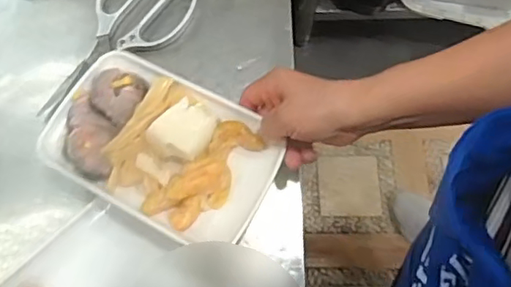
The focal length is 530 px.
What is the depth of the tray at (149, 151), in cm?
48.2
